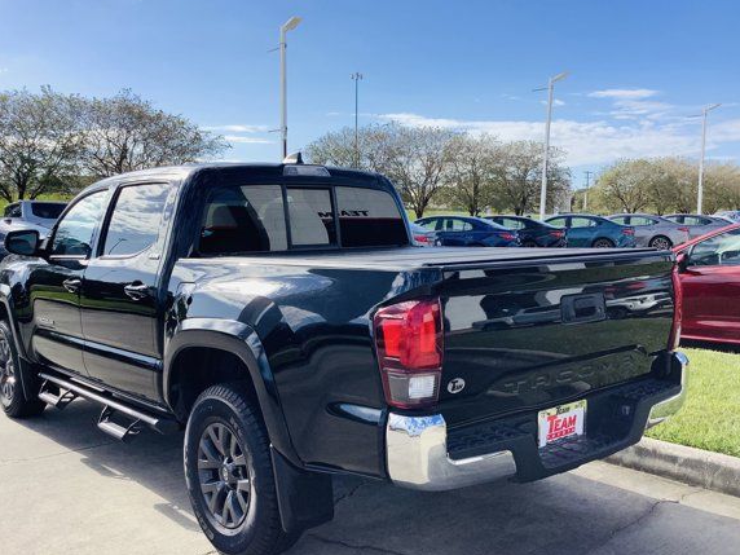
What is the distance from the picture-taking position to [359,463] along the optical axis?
111 inches

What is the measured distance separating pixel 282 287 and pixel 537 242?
21056 mm

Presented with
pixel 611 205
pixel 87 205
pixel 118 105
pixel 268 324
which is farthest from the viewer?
pixel 611 205

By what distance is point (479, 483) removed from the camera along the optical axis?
9.10ft

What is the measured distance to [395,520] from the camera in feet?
12.8

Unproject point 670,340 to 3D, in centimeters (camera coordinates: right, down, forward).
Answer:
(155, 33, 377)

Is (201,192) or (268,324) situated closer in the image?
(268,324)

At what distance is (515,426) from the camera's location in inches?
117

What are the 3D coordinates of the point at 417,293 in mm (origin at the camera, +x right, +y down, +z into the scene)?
(171, 56, 2654)

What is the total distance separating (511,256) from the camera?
3.21 metres

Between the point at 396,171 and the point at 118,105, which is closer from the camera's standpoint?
the point at 118,105

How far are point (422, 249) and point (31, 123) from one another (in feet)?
132

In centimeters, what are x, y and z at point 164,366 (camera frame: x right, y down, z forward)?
(-105, 46, 373)

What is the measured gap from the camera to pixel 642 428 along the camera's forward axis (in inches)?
135

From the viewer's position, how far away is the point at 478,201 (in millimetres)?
57077

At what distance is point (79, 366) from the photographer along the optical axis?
187 inches

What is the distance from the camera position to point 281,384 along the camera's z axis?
3040 millimetres

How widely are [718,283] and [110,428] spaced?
6444mm

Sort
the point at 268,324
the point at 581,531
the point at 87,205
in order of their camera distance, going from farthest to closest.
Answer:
the point at 87,205
the point at 581,531
the point at 268,324

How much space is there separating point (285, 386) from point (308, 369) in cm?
16

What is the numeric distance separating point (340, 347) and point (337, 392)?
183mm

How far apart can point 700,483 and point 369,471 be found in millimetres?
2569

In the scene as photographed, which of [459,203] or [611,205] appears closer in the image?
[459,203]
